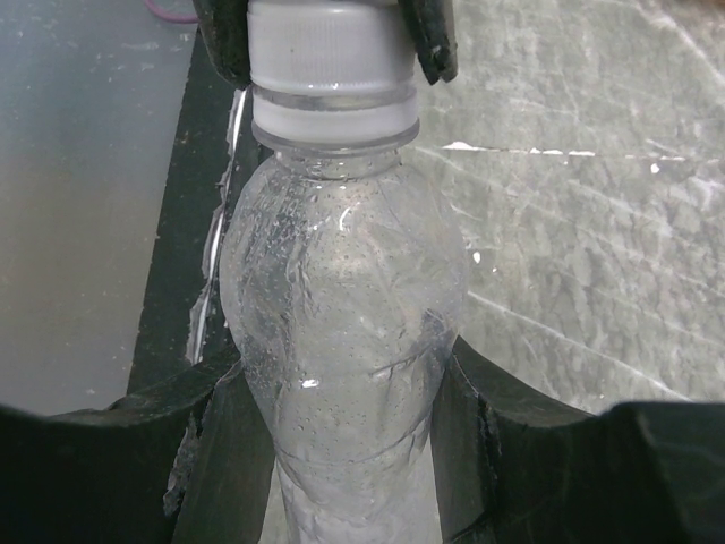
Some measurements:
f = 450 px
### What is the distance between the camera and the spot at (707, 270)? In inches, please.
About 11.8 in

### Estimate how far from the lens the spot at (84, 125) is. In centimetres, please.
About 38.8 cm

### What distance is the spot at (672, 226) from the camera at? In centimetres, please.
About 30.9 cm

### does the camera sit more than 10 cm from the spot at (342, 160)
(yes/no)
No

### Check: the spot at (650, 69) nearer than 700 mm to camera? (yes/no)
Yes

